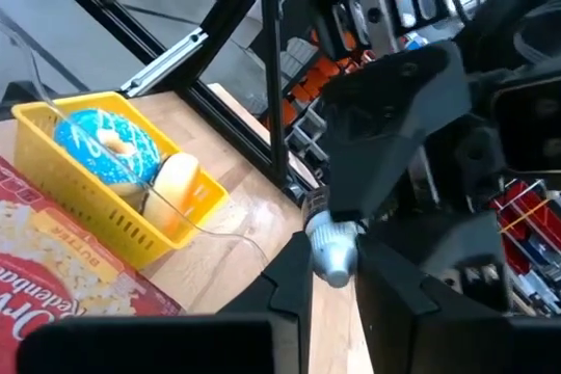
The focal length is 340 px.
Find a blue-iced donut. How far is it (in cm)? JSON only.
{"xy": [104, 126], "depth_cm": 27.4}
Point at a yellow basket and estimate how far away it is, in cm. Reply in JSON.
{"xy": [129, 235], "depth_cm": 25.0}
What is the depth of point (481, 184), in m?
0.162
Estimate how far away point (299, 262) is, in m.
0.081
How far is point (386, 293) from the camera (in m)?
0.070
